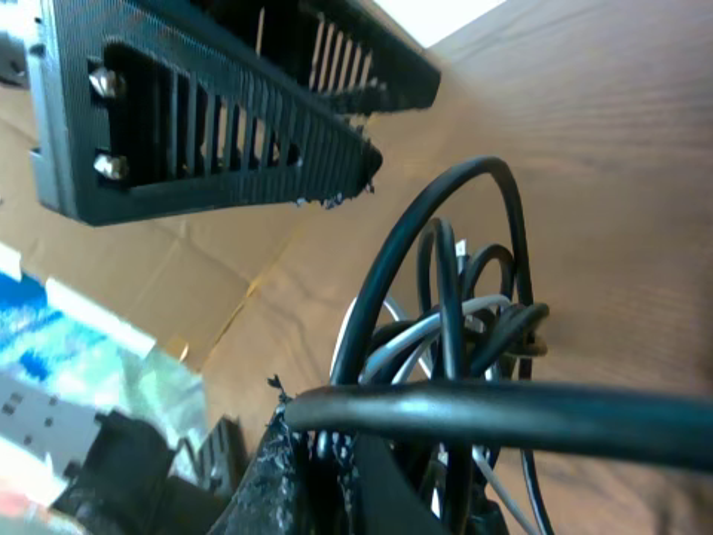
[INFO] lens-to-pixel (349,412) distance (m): 0.070
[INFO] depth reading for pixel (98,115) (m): 0.105
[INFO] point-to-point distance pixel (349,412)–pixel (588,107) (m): 0.415
